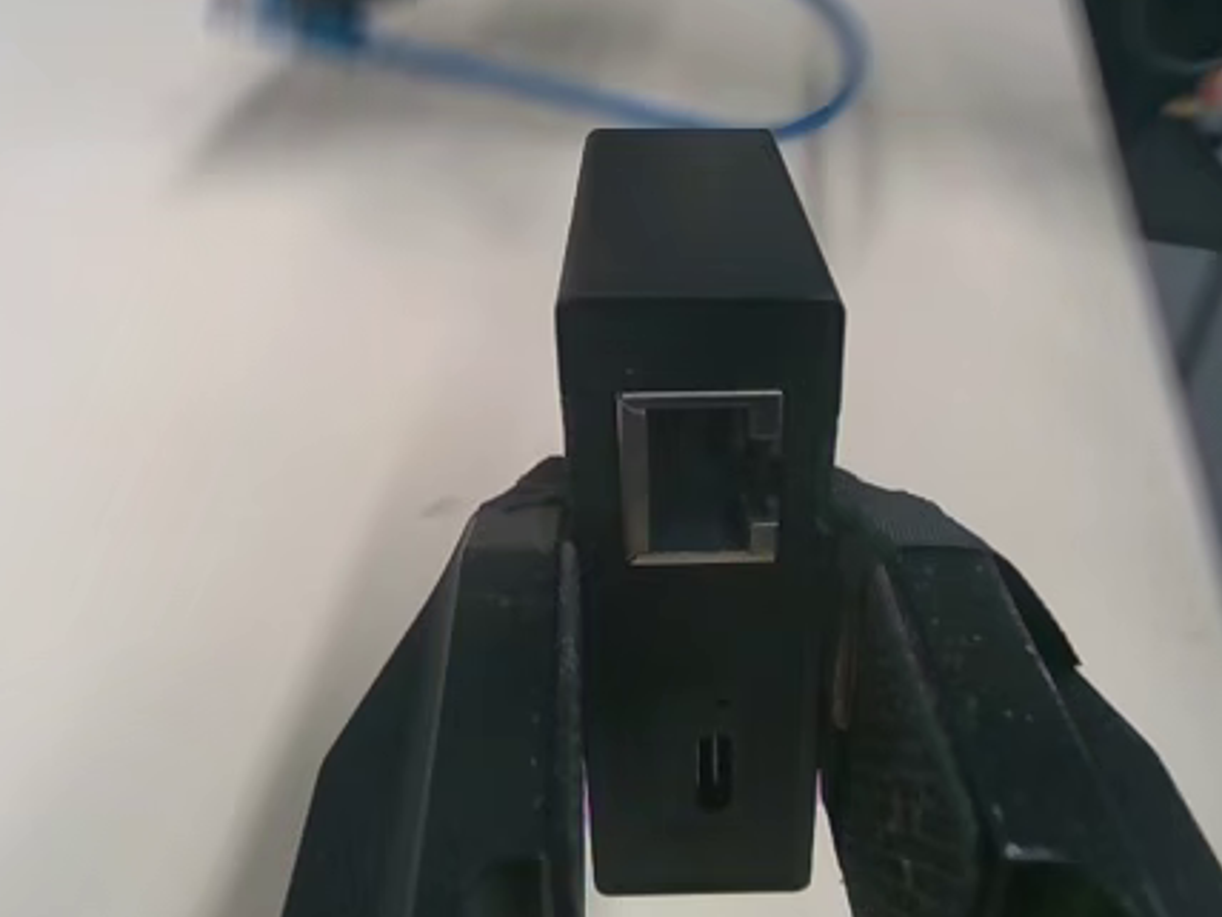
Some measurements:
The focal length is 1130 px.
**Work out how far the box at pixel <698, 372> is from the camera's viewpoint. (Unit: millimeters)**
78 mm

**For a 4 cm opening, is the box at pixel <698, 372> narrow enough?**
Yes

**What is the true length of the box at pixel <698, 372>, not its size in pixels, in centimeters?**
6.9 cm

